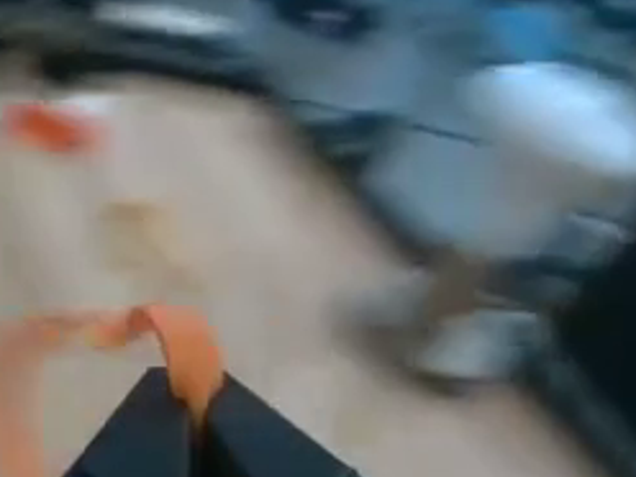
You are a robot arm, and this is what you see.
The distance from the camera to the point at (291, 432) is 8.6 centimetres.
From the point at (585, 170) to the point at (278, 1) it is 409.5 centimetres.
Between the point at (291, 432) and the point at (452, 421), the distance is 42.3 centimetres.
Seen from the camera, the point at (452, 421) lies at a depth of 49.4 centimetres.
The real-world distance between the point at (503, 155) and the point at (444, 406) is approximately 14.6 centimetres.
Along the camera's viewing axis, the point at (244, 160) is 65.7 centimetres out.
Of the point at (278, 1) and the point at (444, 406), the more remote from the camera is the point at (278, 1).
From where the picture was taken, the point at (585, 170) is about 43.9 centimetres away.
